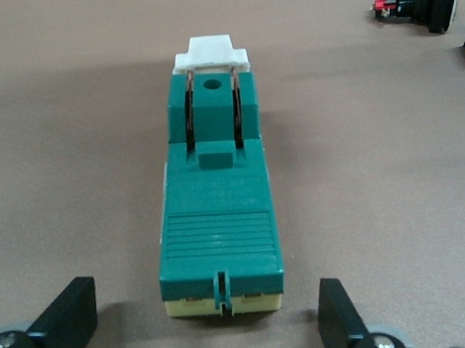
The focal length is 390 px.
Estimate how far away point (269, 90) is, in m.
0.26
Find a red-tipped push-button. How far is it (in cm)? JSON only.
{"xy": [420, 3], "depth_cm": 32.3}
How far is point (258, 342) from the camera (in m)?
0.14
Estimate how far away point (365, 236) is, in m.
0.17
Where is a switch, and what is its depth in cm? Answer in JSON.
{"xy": [219, 202], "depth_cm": 15.1}
